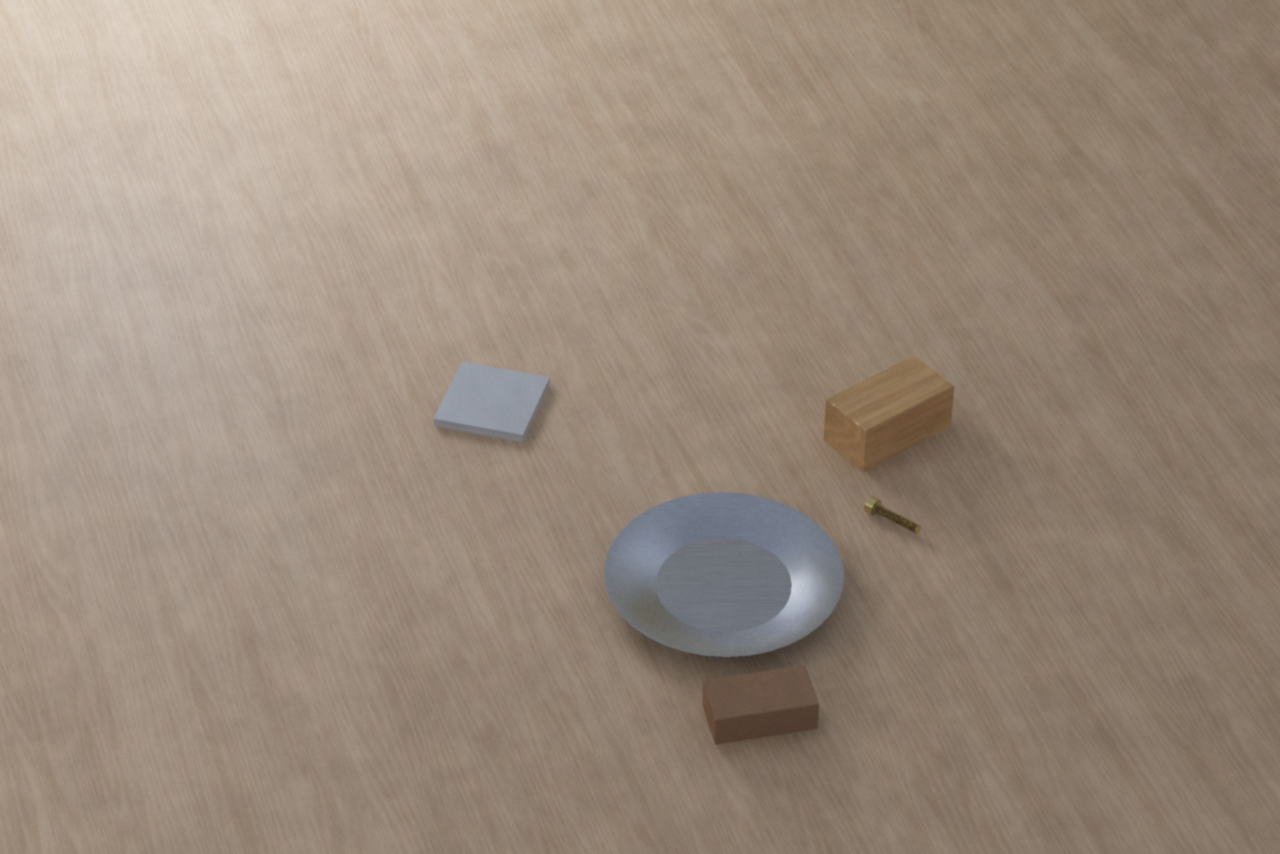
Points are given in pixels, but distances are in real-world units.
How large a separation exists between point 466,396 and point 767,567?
33.3 cm

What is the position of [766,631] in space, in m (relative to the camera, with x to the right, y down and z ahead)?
(0.102, 0.164, 2.547)

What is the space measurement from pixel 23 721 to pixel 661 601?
0.517 meters

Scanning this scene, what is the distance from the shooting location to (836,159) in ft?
10.020

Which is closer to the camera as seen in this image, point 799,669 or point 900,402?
point 799,669

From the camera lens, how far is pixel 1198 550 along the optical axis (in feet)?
8.644

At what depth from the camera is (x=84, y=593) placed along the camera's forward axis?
2594 millimetres

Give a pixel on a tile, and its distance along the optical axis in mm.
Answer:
(492, 402), 2764 mm

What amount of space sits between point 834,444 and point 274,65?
31.15 inches

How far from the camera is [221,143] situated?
10.081 feet

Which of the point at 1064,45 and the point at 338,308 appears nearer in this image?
the point at 338,308

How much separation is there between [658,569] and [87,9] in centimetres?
102.3

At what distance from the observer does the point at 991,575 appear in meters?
2.611

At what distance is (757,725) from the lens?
246.0 centimetres

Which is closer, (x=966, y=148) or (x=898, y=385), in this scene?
(x=898, y=385)

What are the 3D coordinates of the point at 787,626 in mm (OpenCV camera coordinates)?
(119, 160, 2549)

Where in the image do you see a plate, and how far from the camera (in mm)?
(724, 574), 2606 mm

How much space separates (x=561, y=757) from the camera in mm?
2455

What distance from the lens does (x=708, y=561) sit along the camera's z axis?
261.8cm
